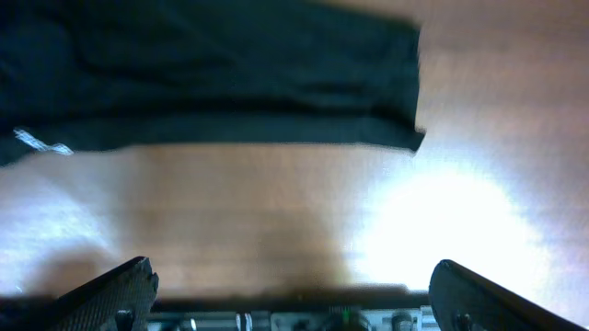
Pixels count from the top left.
Prompt: Which way, and how far, should the hand shift sideways to be centered on the garment near x=130, y=72?
(A) left 186 millimetres
(B) right 186 millimetres
Response: A

Prompt: Determine the axial distance between the fingertips and the garment near x=130, y=72.
(A) 566 millimetres
(B) 278 millimetres
Response: B

Prompt: For alignment with the garment near x=130, y=72, how much vertical motion in the tool frame does the gripper need?
(A) up 27 millimetres
(B) down 27 millimetres
Response: A

